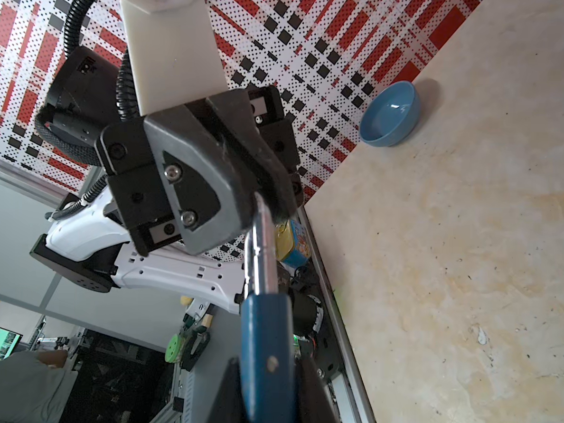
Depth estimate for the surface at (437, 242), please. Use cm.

About 43.4 cm.

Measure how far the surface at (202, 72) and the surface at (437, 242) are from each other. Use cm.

Around 38.1 cm, point to point.

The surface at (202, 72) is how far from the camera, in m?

Estimated at 0.162 m.

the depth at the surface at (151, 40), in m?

Estimated at 0.143 m.

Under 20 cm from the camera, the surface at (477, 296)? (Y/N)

N

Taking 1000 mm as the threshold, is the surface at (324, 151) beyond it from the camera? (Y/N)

N

